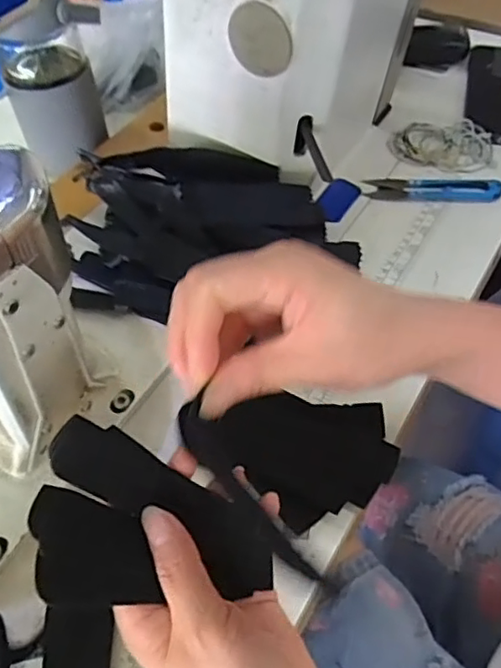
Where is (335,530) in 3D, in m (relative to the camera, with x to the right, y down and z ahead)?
(0.049, 0.114, 0.343)

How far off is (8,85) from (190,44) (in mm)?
170

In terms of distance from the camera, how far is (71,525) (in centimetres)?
26.9

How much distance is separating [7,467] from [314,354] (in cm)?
20.5

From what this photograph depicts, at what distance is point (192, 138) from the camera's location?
0.503m

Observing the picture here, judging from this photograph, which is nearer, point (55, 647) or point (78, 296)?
point (55, 647)

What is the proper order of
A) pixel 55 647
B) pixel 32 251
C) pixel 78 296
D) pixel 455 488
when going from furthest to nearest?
1. pixel 455 488
2. pixel 78 296
3. pixel 55 647
4. pixel 32 251

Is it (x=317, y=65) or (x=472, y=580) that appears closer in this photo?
(x=317, y=65)

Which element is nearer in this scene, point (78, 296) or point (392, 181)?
point (78, 296)

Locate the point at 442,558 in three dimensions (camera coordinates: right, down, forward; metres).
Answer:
(0.184, 0.215, 0.561)

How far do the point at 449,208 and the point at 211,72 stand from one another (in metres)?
0.225

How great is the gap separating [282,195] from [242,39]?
11.1cm

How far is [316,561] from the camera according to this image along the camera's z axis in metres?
0.332

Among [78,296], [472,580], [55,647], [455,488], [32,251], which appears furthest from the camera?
[455,488]

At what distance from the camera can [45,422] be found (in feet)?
1.109

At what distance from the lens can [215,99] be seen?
45.8 cm

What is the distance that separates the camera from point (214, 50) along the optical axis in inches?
16.82

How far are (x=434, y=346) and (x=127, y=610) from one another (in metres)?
0.184

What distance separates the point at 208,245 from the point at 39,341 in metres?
0.180

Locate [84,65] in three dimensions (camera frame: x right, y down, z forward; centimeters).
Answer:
(-13.9, -22.4, 51.6)

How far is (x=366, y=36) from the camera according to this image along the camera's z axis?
0.697 meters

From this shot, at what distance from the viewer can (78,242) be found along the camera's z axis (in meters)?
0.448

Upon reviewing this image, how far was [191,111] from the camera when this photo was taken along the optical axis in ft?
1.570
